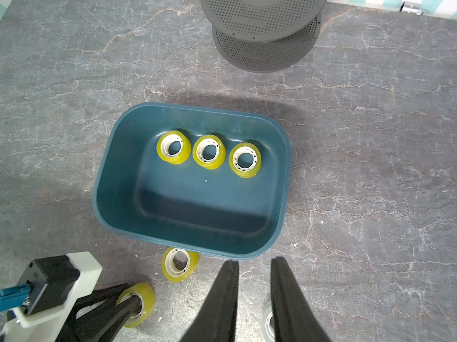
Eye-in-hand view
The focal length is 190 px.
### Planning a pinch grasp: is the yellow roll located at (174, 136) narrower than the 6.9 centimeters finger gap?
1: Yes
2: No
1

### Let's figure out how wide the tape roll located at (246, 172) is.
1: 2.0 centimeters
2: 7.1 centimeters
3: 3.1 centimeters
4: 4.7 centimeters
4

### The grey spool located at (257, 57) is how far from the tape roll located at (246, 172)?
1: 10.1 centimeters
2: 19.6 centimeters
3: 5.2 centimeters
2

